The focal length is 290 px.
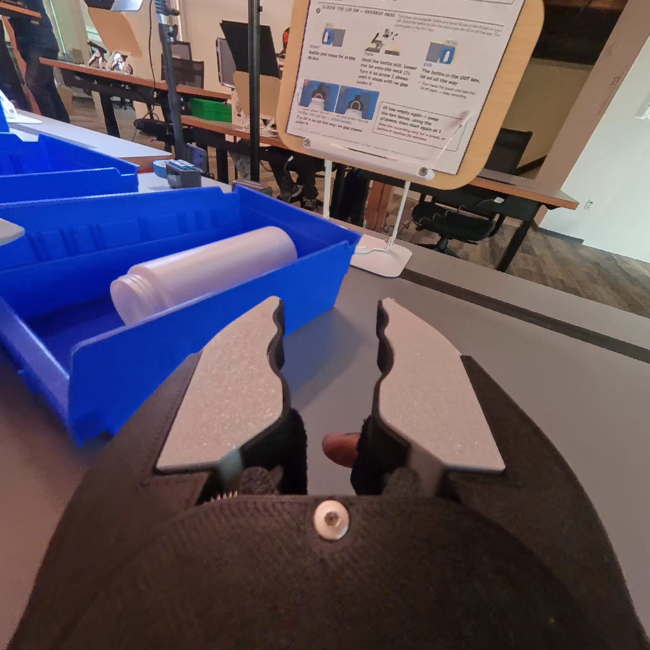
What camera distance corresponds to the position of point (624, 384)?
0.355m

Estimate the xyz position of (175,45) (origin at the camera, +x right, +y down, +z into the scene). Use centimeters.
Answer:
(-144.1, -272.3, 279.9)

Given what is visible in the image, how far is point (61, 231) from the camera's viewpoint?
10.92 inches

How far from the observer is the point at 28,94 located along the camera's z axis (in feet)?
10.187

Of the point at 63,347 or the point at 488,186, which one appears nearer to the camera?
the point at 63,347

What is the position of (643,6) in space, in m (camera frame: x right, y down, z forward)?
(3.546, -3.547, 3.068)

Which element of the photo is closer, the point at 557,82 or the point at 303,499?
the point at 303,499

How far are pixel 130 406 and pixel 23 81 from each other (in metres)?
4.868

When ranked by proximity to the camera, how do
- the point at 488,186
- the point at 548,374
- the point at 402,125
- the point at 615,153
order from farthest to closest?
the point at 615,153 > the point at 488,186 > the point at 402,125 > the point at 548,374

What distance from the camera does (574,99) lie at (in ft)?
14.949

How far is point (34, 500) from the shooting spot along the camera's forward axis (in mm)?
177

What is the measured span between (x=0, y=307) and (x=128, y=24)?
2882mm

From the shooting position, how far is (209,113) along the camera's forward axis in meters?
2.003

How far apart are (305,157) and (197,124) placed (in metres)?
0.731

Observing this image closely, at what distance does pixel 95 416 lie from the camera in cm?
18.2

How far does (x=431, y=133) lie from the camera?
40.7cm

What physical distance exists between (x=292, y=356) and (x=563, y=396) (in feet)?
0.994

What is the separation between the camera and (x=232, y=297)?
0.215 metres

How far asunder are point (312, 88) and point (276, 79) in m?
1.612

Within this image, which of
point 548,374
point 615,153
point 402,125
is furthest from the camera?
point 615,153

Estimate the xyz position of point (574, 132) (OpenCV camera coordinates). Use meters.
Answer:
(3.252, -2.507, 3.645)

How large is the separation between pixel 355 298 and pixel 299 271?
0.542ft

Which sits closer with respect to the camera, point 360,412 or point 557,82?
point 360,412
